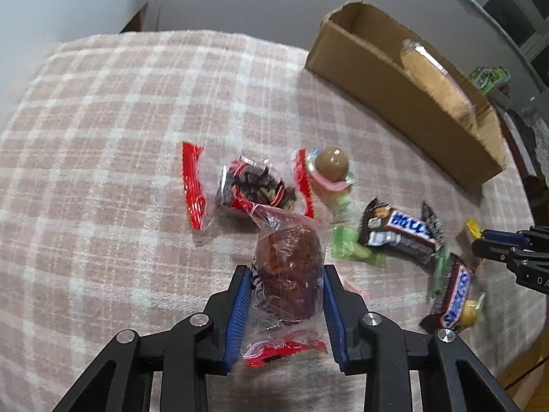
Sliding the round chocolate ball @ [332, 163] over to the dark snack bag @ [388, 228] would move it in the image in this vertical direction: down.
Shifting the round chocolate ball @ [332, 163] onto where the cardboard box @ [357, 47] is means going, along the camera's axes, 3.1 cm right, 11.4 cm up and 0.7 cm forward.
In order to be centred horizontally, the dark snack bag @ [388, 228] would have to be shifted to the left.
